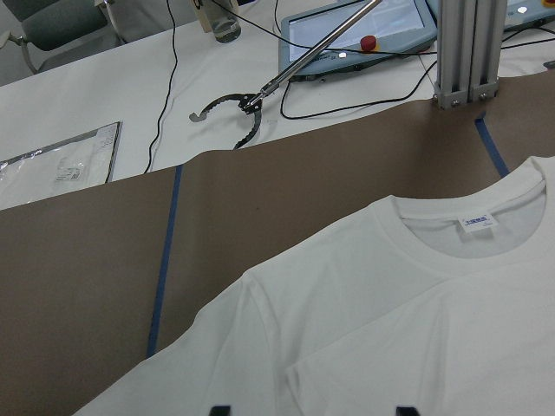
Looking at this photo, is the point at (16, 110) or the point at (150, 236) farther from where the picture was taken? The point at (16, 110), by depth.
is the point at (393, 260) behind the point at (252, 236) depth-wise No
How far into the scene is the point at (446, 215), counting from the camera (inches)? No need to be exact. About 16 in from the camera.
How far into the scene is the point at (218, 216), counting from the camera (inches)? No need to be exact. The depth is 20 in.
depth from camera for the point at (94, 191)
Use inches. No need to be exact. The point at (94, 191) sits about 24 in away.
